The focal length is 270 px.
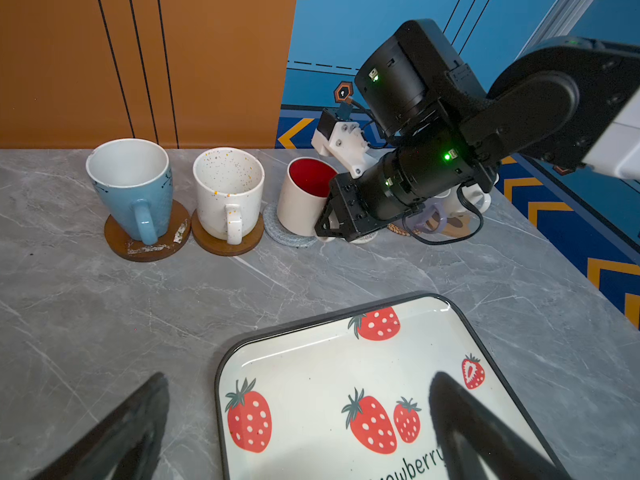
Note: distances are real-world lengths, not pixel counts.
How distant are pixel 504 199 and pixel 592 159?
1.967 ft

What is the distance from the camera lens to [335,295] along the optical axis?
0.398 m

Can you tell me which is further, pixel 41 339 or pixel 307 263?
pixel 307 263

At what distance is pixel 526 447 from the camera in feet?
0.228

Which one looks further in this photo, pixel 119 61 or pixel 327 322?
pixel 119 61

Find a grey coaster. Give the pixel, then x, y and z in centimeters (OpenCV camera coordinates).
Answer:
[273,228], at (-7.8, -1.8, 43.2)

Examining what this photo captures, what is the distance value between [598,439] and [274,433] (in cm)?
42.3

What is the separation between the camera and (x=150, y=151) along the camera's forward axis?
31.5 centimetres

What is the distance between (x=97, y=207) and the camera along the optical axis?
14.66 inches

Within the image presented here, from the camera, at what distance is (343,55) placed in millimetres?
517

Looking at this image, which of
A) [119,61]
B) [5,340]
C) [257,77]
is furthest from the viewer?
[257,77]

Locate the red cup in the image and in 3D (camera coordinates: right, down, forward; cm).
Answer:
(302, 199), at (-2.5, -5.1, 35.7)

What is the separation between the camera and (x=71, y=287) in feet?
0.989

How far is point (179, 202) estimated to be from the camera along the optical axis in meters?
0.418

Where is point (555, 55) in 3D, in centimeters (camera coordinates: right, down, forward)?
(13.6, -10.1, 16.6)

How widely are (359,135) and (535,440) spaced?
39.4 cm

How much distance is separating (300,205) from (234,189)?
0.385ft

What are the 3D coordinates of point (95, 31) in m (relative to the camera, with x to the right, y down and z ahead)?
(-0.319, -0.276, 0.354)

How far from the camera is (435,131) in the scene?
0.761 feet
